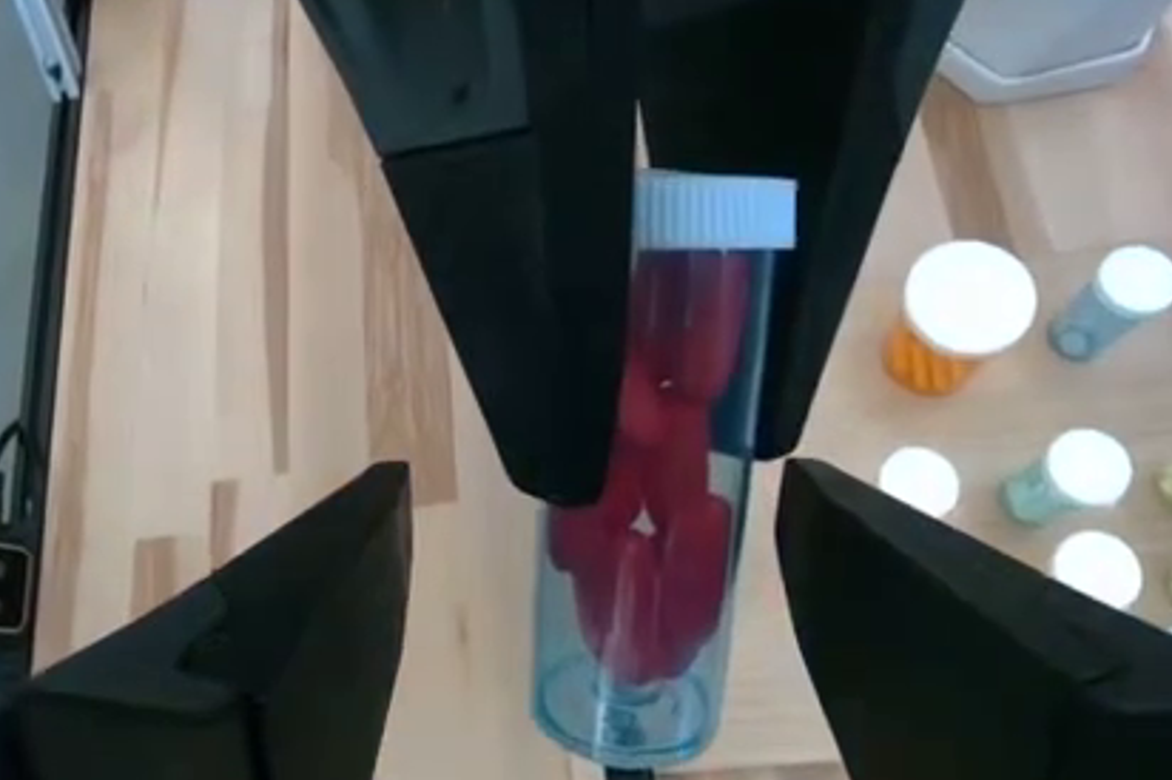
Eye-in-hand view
How far should the jaws open to grab the wide white cap seen at (971, 291), in centimetres?
Answer: Around 4.6 cm, I'd say.
please estimate depth for the wide white cap seen at (971, 291)
(Unit: centimetres)
Answer: Around 33.9 cm.
